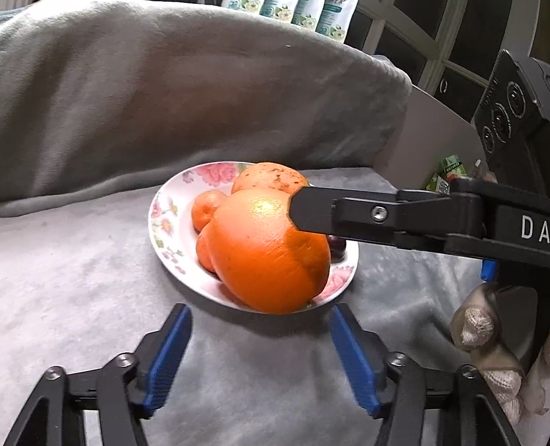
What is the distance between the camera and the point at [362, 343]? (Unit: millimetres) 83 mm or so.
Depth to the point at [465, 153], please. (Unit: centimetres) Its depth is about 69.5 cm.
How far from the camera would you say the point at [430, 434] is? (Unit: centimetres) It's 12.5 cm away.
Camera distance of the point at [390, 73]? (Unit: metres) I'd say 0.330 m.
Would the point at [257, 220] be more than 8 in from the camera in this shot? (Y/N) N
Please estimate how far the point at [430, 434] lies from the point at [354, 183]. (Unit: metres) Approximately 0.336 m.
